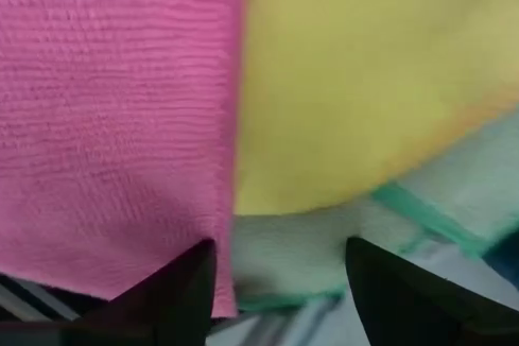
(1) In which direction and by how much should the end effector translate sideways to align with the pink top towel at (65, 139)? Use millimeters.
Solution: 55mm to the left
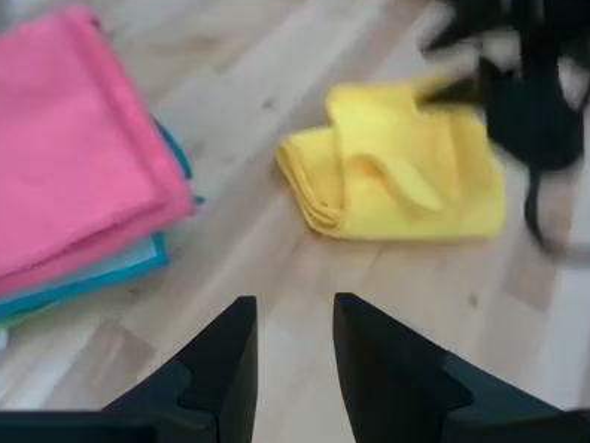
(2) In which direction and by how much should the end effector translate sideways to align with the folded yellow towel at (401, 182)? Use millimeters.
Solution: 99mm to the right
